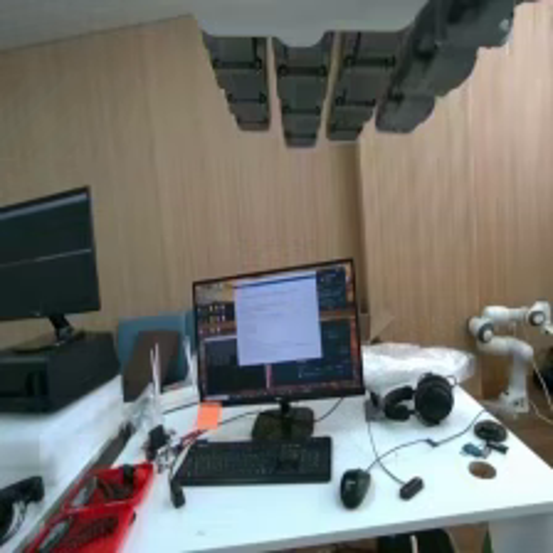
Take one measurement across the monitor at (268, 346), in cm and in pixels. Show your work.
True size ~ 52.1 cm
Edge pixels: (198, 352), (358, 340)
Size in pixels = sqrt((358 - 198)**2 + (352 - 340)**2) = 160 px
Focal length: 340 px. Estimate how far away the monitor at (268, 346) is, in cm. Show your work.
Depth = focal length * true size / size in pixels = 340 * 52.1 / 160 = 110.7 cm
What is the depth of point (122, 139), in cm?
285.1
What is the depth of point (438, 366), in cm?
112.9
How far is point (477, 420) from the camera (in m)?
0.98
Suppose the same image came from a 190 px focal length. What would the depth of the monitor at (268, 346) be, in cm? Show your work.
Depth = focal length * true size / size in pixels = 190 * 52.1 / 160 = 61.9 cm
